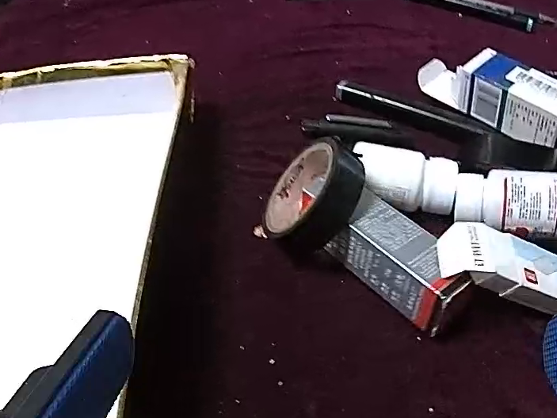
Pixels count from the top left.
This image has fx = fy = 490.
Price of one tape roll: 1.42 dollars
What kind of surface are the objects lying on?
They are lying on a dark maroon cloth.

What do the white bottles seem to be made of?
They seem to be made of plastic.

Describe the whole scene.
A cluster of small items lies on the right, including a black roll of tape, white bottles, small cartons and dark pen-like objects. On the left is part of a white box or tray with a gold-colored rim. Blue and black gripper parts show at the lower edges of the photo.

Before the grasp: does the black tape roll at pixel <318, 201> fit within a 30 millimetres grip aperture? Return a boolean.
False

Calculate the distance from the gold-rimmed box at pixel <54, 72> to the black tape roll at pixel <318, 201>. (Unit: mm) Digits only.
239

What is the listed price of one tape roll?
1.42 dollars

